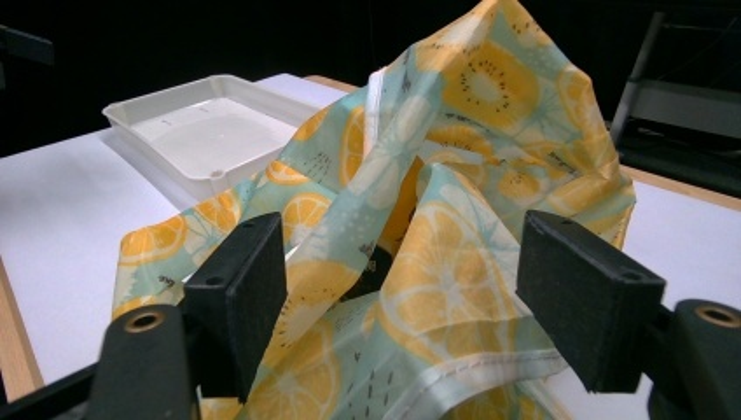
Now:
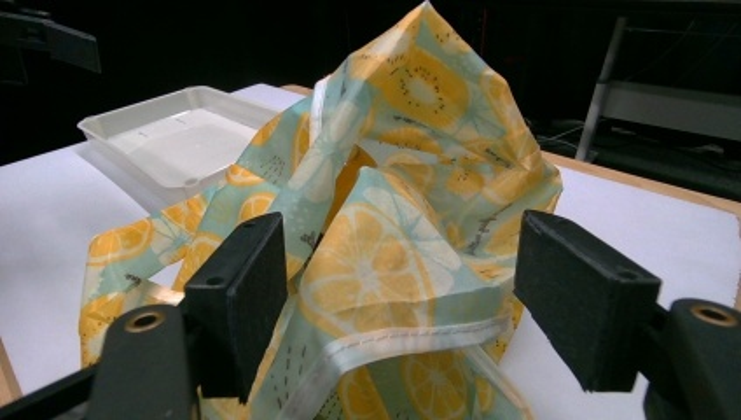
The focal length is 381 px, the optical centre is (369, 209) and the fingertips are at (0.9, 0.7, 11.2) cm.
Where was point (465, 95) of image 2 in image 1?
[535, 93]
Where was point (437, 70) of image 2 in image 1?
[506, 65]
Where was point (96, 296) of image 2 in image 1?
[129, 299]
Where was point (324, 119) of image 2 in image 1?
[382, 115]
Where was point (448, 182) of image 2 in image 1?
[500, 185]
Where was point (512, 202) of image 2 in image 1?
[580, 211]
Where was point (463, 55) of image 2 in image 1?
[543, 48]
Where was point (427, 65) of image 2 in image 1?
[494, 59]
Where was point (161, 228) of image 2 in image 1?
[194, 225]
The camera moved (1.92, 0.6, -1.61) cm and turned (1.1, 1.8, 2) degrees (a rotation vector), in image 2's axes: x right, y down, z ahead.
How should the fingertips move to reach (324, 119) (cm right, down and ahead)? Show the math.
In image 1: (382, 115)
Lens distortion: small
With the camera's turn undone = (382, 115) rotated by (-1.1, -1.8, -2) degrees = (367, 123)
Disparity in x = 367 − 324 = 43 px
Pixels from centre = 367 − 369 = -2 px
Depth = (focal length × move right − pixels from centre × move ahead) / disparity = (381 × 1.92 − (-2) × (-1.61)) / 43 = (731.52 − 3.22) / 43 = 728.3 / 43 = 16.9 cm
Right of the camera = (x − centre x) × depth / focal length = (324 − 369) × 16.9 / 381 = -2.0 cm
Down from the camera = (y − centre y) × depth / focal length = (119 − 209) × 16.9 / 381 = -4.0 cm
Offset = (right, down, depth) − fingertips = (-2.0, -4.0, 16.9) − (0.9, 0.7, 11.2) = (-2.9, -4.7, 5.7) cm
Between the fingers? no
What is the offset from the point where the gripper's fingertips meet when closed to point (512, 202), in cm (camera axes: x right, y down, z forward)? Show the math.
In image 1: (580, 211)
Lens distortion: small
With the camera's turn undone = (580, 211) rotated by (-1.1, -1.8, -2) degrees = (565, 211)
Disparity in x = 565 − 512 = 53 px
Pixels from centre = 565 − 369 = 196 px
Depth = (focal length × move right − pixels from centre × move ahead) / disparity = (381 × 1.92 − 196 × (-1.61)) / 53 = (731.52 − (-315.56)) / 53 = 1047.08 / 53 = 19.8 cm
Right of the camera = (x − centre x) × depth / focal length = (512 − 369) × 19.8 / 381 = 7.4 cm
Down from the camera = (y − centre y) × depth / focal length = (202 − 209) × 19.8 / 381 = -0.4 cm
Offset = (right, down, depth) − fingertips = (7.4, -0.4, 19.8) − (0.9, 0.7, 11.2) = (6.5, -1.1, 8.6) cm
Between the fingers? no
